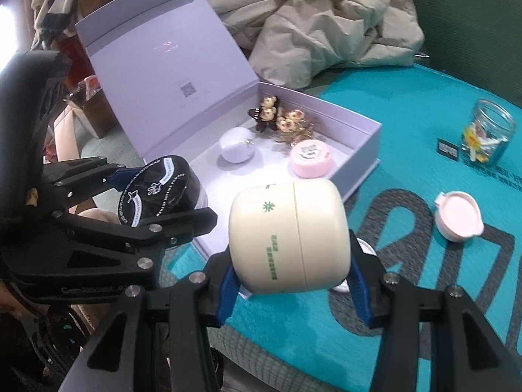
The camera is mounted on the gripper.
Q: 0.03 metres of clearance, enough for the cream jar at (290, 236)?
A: No.
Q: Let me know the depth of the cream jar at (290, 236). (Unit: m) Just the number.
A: 0.080
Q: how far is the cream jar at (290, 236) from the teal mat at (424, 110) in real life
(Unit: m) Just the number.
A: 0.378
